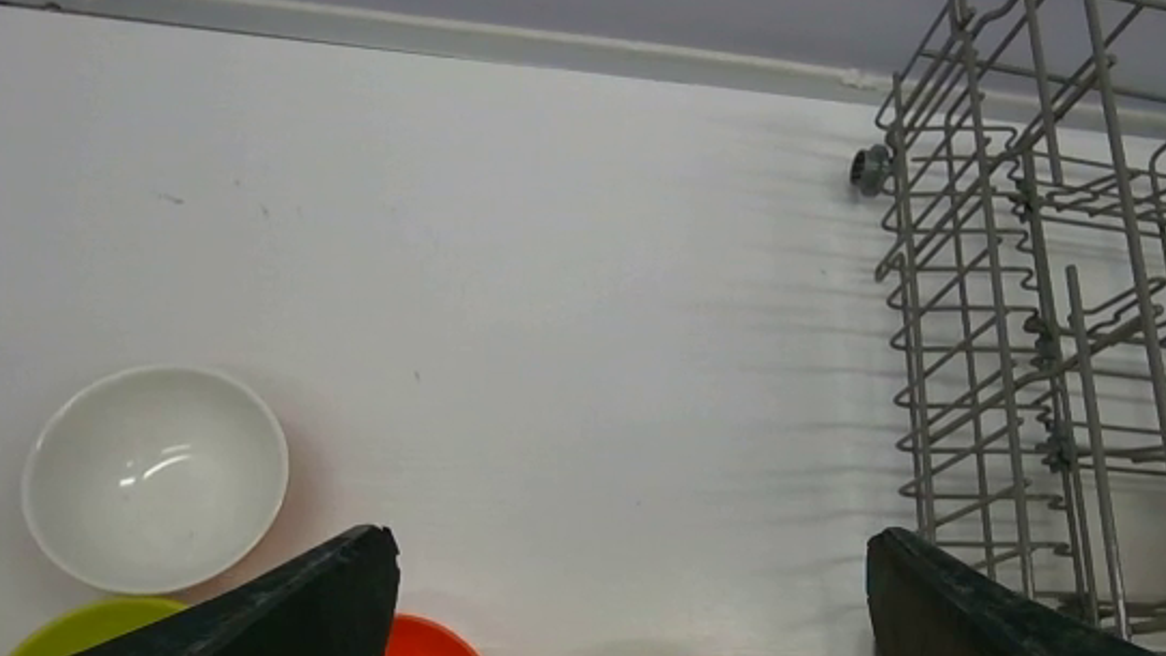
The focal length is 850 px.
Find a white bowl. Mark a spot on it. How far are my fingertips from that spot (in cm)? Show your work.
Where the fingertips would meet: at (633, 540), depth ~ 14.9 cm
White bowl: at (155, 474), depth ~ 43.6 cm
Ahead = object depth - fingertip depth = 43.6 - 14.9 = 28.7 cm
Right of the fingertips ~ -26.1 cm
Down from the fingertips ~ -0.3 cm
Straight-line distance = sqrt(ahead**2 + right**2 + down**2) = sqrt(28.7**2 + (-26.1)**2 + (-0.3)**2) = 38.8 cm
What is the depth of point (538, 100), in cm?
57.8
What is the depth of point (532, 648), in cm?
45.9
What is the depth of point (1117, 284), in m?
0.608
